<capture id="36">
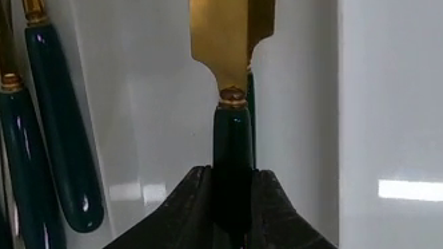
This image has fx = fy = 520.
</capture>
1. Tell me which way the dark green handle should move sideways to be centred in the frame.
Right
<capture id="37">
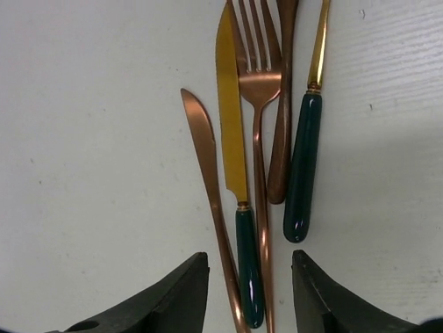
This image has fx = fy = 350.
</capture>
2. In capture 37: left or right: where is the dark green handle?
Right
